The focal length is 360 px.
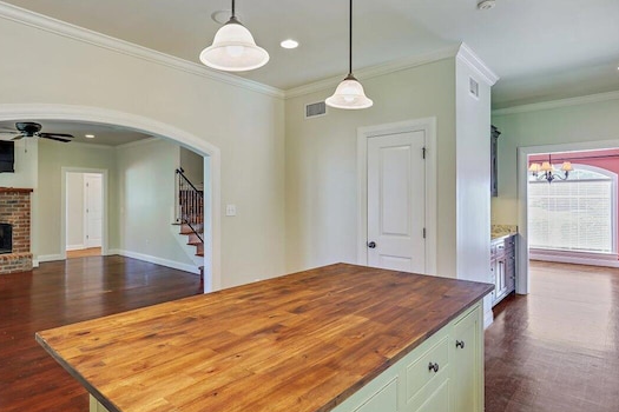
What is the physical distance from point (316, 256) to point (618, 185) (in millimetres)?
7097

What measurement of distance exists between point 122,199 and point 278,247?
6.09 m

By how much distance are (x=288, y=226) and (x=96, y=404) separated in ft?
12.0

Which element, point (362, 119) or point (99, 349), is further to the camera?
point (362, 119)

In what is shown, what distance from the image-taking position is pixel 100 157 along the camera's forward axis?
8.75 meters

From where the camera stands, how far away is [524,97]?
5.05 metres

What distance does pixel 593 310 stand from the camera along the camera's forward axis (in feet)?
15.8

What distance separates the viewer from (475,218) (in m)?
3.91

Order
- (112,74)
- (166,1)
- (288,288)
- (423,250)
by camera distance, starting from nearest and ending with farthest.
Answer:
(288,288)
(166,1)
(112,74)
(423,250)

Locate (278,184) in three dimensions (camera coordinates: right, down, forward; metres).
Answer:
(-0.41, -0.29, 4.71)

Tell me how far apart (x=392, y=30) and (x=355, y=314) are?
2456 millimetres

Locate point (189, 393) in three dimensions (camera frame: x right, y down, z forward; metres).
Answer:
(-0.31, 0.48, 0.91)

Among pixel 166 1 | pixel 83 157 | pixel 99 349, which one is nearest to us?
pixel 99 349

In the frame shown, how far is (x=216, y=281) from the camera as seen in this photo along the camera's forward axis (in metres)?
3.91

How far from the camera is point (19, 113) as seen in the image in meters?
2.50

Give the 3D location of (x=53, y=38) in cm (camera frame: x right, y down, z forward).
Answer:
(-197, -129, 268)

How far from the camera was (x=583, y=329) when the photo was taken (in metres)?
4.12

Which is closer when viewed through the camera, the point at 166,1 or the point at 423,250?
the point at 166,1

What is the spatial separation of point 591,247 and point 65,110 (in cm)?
971

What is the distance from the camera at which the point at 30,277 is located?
20.4 feet

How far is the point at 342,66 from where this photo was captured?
3.83m

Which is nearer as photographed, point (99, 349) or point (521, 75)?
point (99, 349)

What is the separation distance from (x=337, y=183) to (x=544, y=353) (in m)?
2.56
